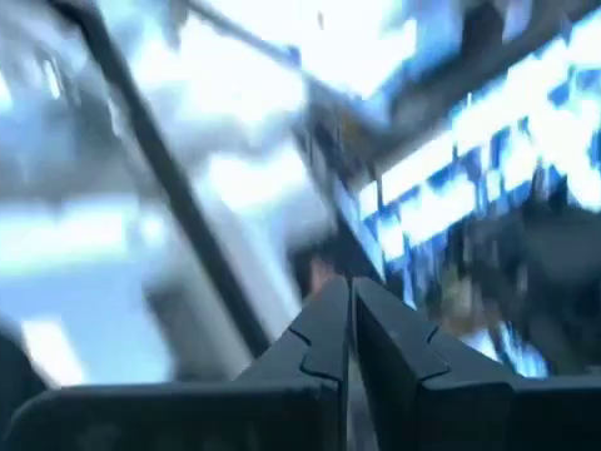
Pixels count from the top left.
When the spot at (318, 74) and the spot at (458, 46) are compared by distance to the camera, the closer is the spot at (318, 74).
The spot at (581, 95) lies at roughly 3.22 metres from the camera.
The range from the camera to the spot at (586, 67) is 3.21 metres.
